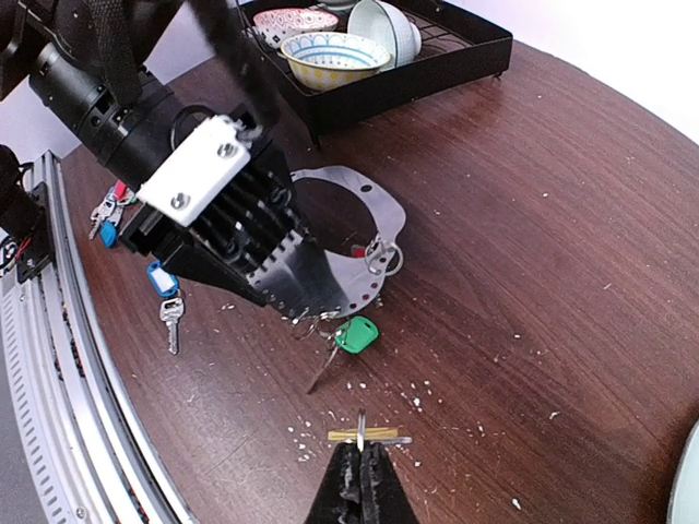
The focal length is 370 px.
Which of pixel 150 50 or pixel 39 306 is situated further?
pixel 39 306

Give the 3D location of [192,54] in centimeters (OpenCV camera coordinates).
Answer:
(-30.3, -38.4, 57.9)

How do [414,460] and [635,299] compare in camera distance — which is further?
[635,299]

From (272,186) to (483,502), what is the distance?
23.3 centimetres

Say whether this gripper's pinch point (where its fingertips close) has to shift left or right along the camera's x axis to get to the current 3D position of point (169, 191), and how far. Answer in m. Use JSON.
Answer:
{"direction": "left", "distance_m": 0.073}

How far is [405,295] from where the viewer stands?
11.39 inches

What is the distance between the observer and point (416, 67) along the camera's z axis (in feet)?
1.135

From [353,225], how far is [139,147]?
202mm

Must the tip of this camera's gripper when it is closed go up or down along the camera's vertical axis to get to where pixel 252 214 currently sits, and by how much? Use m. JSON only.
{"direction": "up", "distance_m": 0.069}

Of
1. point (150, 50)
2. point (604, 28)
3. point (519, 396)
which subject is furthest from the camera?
point (604, 28)

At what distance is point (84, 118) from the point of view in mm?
147

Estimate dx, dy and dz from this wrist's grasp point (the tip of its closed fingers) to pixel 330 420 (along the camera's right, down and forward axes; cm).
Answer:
(-1.8, 6.0, 15.2)

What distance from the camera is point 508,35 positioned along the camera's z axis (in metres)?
0.381

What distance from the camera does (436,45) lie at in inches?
18.17

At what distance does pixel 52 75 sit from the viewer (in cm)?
13.0

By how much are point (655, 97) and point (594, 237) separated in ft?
0.986

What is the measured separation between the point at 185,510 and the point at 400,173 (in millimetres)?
354

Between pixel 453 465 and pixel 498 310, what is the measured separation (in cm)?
12.2

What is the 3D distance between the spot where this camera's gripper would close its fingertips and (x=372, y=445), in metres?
0.010

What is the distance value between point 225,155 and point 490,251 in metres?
0.241

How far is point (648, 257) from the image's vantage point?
0.277 metres

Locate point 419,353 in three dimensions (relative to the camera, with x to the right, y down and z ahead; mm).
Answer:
(48, 69, 263)

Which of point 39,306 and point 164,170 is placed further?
point 39,306

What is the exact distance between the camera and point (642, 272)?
270 millimetres

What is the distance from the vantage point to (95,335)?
30.0 cm

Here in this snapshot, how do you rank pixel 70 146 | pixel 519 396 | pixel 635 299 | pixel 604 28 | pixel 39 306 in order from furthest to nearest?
pixel 70 146 > pixel 604 28 > pixel 39 306 > pixel 635 299 > pixel 519 396

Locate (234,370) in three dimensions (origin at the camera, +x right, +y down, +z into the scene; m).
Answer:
(-0.094, 0.088, 0.270)
